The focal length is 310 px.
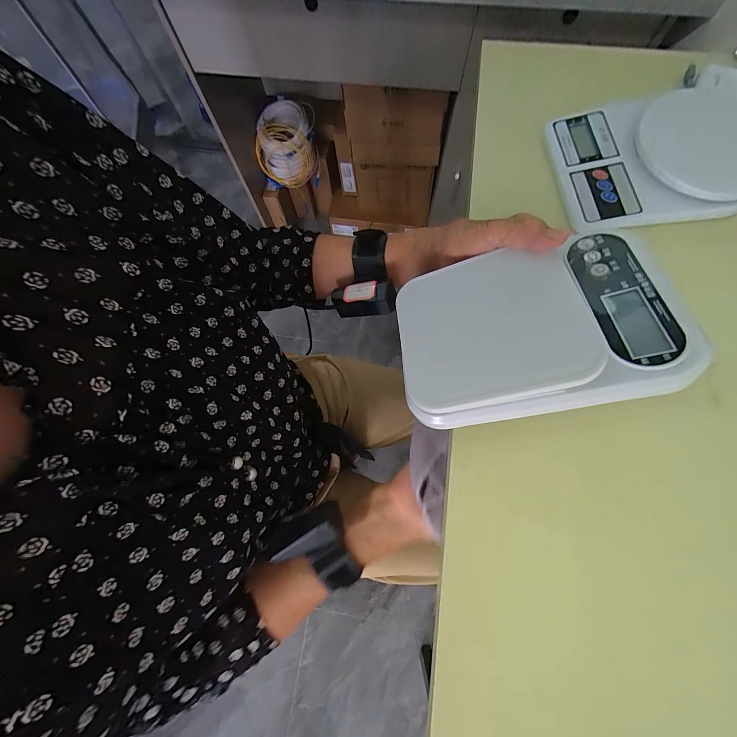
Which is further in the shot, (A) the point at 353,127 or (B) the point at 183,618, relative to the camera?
(A) the point at 353,127

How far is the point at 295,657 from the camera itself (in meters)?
0.839

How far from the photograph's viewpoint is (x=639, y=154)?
0.348m

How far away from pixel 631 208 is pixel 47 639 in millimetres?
550

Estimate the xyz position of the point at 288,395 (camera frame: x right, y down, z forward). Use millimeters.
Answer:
(-80, 27, 312)

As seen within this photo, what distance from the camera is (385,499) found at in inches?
12.12

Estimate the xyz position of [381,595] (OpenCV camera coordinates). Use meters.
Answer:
(0.039, 0.658, 0.903)

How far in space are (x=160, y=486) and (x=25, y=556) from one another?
0.194 feet

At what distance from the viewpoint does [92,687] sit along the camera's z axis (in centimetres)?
15.2

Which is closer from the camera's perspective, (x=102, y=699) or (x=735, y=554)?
(x=102, y=699)

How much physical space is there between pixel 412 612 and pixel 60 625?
96.6 cm

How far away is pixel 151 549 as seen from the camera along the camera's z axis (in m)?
0.190

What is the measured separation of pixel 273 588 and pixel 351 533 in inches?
3.18

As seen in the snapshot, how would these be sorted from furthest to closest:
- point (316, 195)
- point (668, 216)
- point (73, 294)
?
point (316, 195), point (668, 216), point (73, 294)

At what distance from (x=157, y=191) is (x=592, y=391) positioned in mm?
342

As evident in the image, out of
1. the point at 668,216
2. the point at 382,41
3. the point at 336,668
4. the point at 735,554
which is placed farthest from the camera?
the point at 336,668

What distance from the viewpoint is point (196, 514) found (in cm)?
21.7

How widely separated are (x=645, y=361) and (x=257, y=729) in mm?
1232

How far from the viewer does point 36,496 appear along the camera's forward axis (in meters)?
0.147

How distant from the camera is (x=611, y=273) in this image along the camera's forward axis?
236mm

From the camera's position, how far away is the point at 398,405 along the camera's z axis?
1.800 feet

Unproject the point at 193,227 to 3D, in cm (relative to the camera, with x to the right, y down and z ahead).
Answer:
(-15.0, -12.1, 26.8)

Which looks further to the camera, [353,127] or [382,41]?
[353,127]
